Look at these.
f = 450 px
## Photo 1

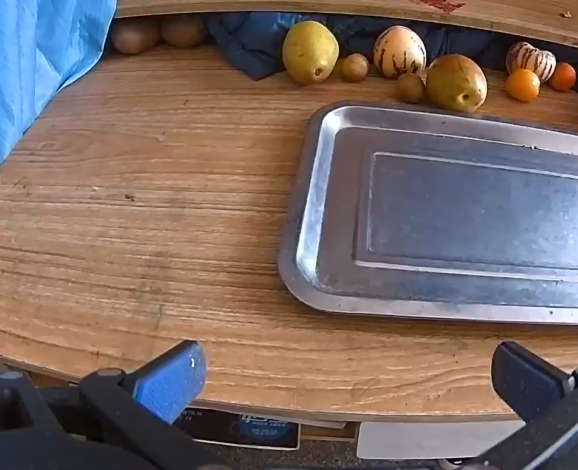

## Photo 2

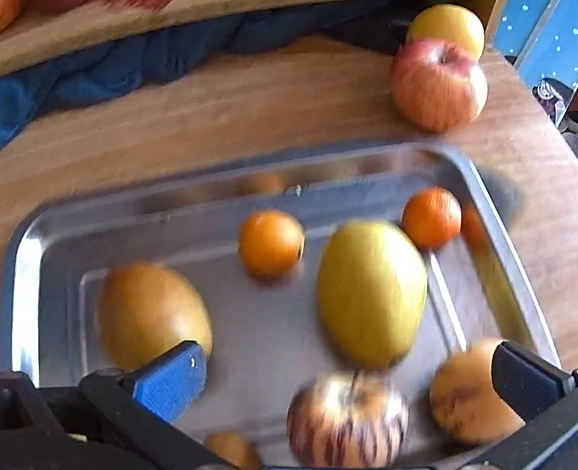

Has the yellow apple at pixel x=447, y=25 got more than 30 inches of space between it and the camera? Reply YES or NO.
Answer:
NO.
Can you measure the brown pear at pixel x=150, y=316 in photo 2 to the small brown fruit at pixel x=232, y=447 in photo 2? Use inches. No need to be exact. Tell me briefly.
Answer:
They're about 3 inches apart.
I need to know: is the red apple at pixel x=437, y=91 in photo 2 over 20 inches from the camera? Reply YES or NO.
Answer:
NO.
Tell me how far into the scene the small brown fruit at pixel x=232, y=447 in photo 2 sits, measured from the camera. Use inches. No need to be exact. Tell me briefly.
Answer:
The camera is 7 inches from the small brown fruit at pixel x=232, y=447 in photo 2.
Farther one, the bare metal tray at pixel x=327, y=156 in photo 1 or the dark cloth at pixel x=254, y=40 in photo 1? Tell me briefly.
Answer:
Looks like the dark cloth.
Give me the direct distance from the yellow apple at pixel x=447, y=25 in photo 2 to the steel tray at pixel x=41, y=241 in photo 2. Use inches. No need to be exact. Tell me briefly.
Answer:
Around 13 inches, point to point.
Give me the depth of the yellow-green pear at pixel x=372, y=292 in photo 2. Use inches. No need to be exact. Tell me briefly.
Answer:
Roughly 8 inches from the viewpoint.
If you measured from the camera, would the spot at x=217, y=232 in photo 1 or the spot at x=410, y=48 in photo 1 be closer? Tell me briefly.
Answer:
The spot at x=217, y=232 in photo 1 is closest.
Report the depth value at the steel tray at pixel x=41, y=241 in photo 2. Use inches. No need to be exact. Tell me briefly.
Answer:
Roughly 10 inches from the viewpoint.
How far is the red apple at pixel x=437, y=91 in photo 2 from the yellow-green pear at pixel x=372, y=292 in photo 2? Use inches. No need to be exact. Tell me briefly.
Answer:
Roughly 6 inches in a straight line.
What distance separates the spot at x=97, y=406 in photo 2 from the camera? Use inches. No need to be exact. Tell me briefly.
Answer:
About 3 inches from the camera.
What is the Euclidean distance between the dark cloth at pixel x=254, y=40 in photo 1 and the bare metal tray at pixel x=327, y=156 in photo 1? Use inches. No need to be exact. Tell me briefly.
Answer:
Roughly 7 inches in a straight line.
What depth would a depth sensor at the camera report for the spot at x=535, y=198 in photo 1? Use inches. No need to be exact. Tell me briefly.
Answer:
12 inches from the camera.
